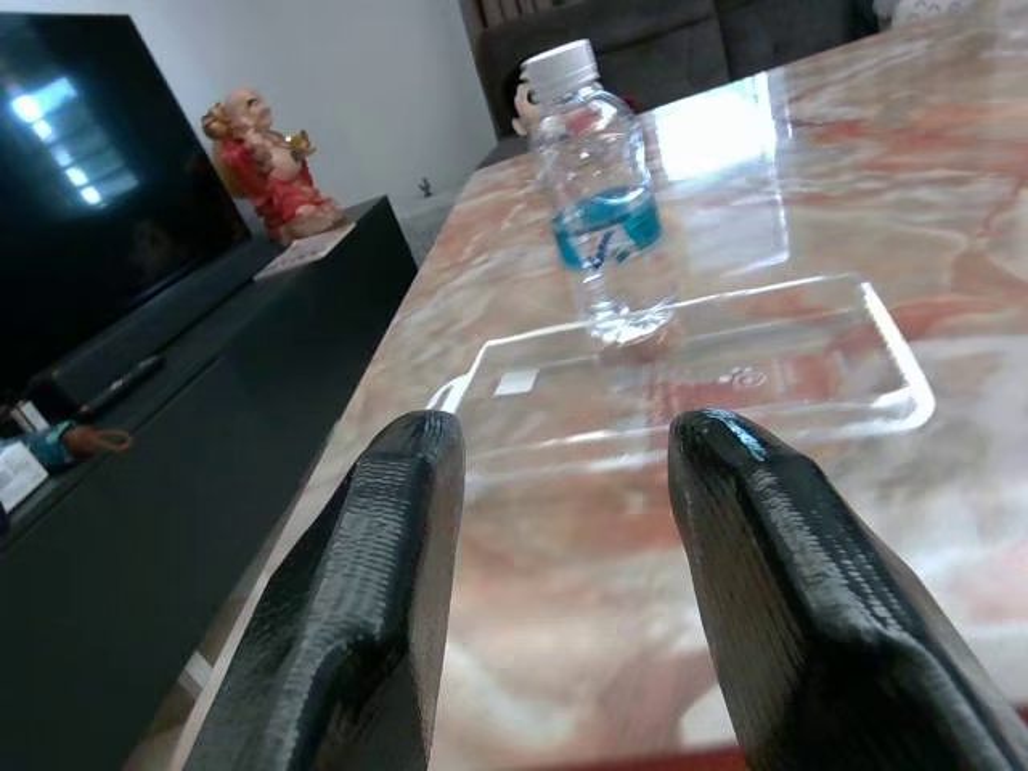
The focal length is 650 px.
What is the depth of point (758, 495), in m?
0.070
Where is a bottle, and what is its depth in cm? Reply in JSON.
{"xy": [587, 137], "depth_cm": 27.6}
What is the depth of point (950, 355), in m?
0.238
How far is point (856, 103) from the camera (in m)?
0.574
